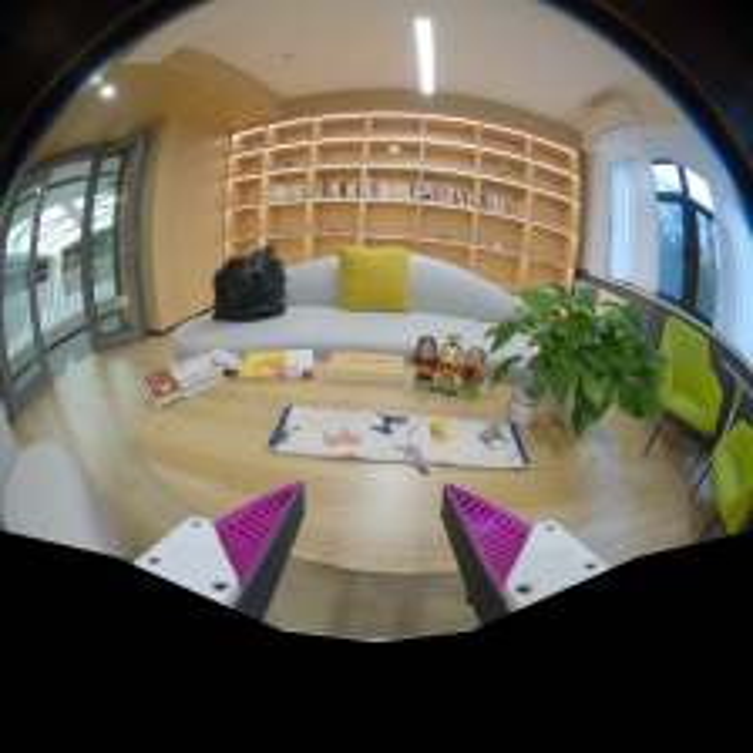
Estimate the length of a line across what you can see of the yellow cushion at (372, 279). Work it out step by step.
Actual span ≈ 37.0 cm
Edges: (341, 279), (408, 279)
Apparent span = 408 - 341 = 67 px
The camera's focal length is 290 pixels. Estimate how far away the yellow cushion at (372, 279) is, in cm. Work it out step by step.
Distance = focal length · actual span / apparent span = 290 · 37.0 / 67 = 160.1 cm
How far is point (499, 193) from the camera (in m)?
2.44
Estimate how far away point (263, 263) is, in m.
1.26
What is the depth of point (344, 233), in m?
2.75
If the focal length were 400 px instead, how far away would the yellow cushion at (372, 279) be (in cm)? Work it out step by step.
Distance = focal length · actual span / apparent span = 400 · 37.0 / 67 = 220.9 cm
